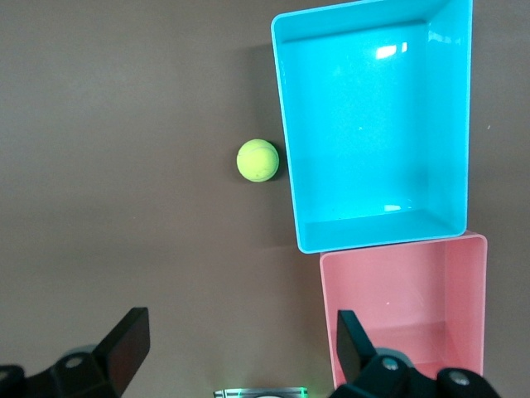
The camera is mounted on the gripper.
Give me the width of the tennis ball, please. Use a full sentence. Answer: The span of the tennis ball from edge to edge is 6.5 cm.
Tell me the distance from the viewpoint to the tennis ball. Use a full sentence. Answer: The distance from the camera to the tennis ball is 49.4 cm.
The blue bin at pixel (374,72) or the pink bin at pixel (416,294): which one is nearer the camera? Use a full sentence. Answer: Between the pink bin at pixel (416,294) and the blue bin at pixel (374,72), the nearer to the camera turns out to be the blue bin.
